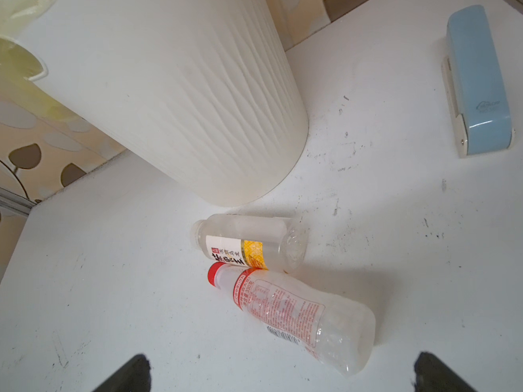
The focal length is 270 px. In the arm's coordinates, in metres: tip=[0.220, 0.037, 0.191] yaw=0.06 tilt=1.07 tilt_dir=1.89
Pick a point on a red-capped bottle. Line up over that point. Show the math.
Red-capped bottle: at (297, 315)
Going straight down, the gripper lands at: (368, 380)
Offset right in the picture ≈ -0.042 m
Offset up in the picture ≈ 0.046 m
Picture right, in the arm's axes = (cos(yaw), sin(yaw)) = (cos(0.06), sin(0.06)) = (0.998, 0.060)
Picture up, in the arm's axes = (-sin(yaw), cos(yaw)) = (-0.060, 0.998)
Move = offset right × picture right + offset up × picture up = -0.042 × (0.998, 0.060) + 0.046 × (-0.060, 0.998) = (-0.045, 0.043) m
Goal = tip + move = (0.220, 0.037) + (-0.045, 0.043) = (0.175, 0.080) m
Distance to move = √((-0.045)² + 0.043²) = 0.062 m
Already lined up (within 0.02 m)? 0.062 ≥ 0.02, so no
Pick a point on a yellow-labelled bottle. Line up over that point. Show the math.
Yellow-labelled bottle: at (249, 243)
Going straight down, the gripper lands at: (368, 380)
Offset right in the picture ≈ -0.096 m
Offset up in the picture ≈ 0.123 m
Picture right, in the arm's axes = (cos(yaw), sin(yaw)) = (cos(0.06), sin(0.06)) = (0.998, 0.060)
Picture up, in the arm's axes = (-sin(yaw), cos(yaw)) = (-0.060, 0.998)
Move = offset right × picture right + offset up × picture up = -0.096 × (0.998, 0.060) + 0.123 × (-0.060, 0.998) = (-0.103, 0.117) m
Goal = tip + move = (0.220, 0.037) + (-0.103, 0.117) = (0.117, 0.154) m
Distance to move = √((-0.103)² + 0.117²) = 0.156 m
Already lined up (within 0.02 m)? 0.156 ≥ 0.02, so no
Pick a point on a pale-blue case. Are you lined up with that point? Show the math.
Pale-blue case: at (478, 80)
Going straight down, the gripper lands at: (368, 380)
Offset right in the picture ≈ 0.153 m
Offset up in the picture ≈ 0.227 m
Picture right, in the arm's axes = (cos(yaw), sin(yaw)) = (cos(0.06), sin(0.06)) = (0.998, 0.060)
Picture up, in the arm's axes = (-sin(yaw), cos(yaw)) = (-0.060, 0.998)
Move = offset right × picture right + offset up × picture up = 0.153 × (0.998, 0.060) + 0.227 × (-0.060, 0.998) = (0.139, 0.236) m
Goal = tip + move = (0.220, 0.037) + (0.139, 0.236) = (0.359, 0.273) m
Distance to move = √(0.139² + 0.236²) = 0.274 m
Lined up (within 0.02 m)? 0.274 ≥ 0.02, so no
